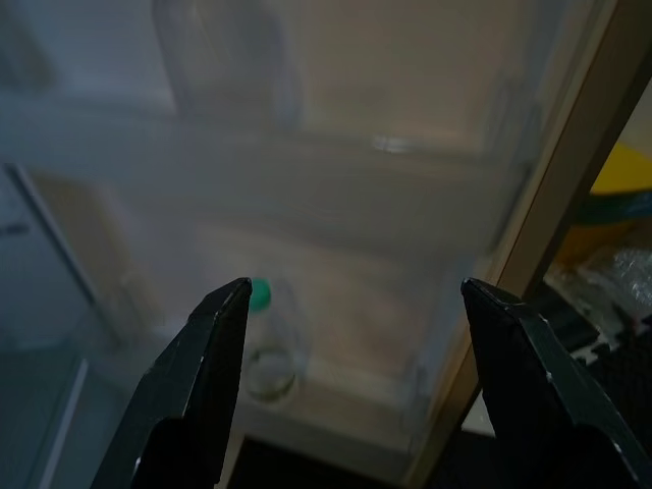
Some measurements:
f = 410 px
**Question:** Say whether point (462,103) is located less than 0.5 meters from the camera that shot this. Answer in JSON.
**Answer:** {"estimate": true}

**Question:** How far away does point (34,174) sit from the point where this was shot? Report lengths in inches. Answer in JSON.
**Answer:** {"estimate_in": 13.7}

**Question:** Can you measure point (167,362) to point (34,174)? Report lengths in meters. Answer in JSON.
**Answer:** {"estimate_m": 0.367}

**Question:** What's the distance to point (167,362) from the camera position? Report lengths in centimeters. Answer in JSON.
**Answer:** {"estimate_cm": 7.3}

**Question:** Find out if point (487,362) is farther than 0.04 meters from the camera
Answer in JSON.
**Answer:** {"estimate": true}

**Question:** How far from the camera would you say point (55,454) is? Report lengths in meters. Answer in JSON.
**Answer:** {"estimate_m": 0.471}

